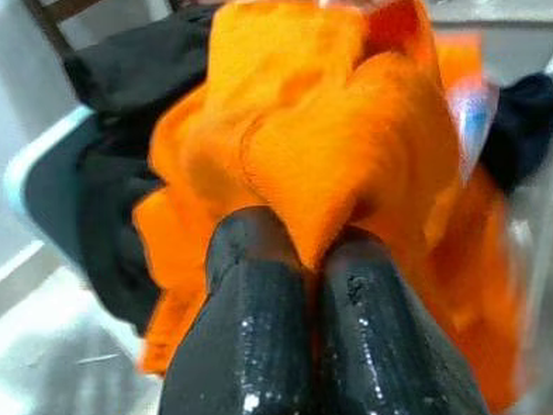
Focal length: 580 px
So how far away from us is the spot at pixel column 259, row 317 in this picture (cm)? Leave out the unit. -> 6.3
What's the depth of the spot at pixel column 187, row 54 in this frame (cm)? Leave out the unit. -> 46.1
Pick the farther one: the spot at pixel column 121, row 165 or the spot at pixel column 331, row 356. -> spot at pixel column 121, row 165
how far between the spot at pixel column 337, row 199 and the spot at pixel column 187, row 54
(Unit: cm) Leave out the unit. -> 41.0
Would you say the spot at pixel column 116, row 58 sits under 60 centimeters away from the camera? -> yep
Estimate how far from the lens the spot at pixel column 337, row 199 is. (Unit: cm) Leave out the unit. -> 7.8
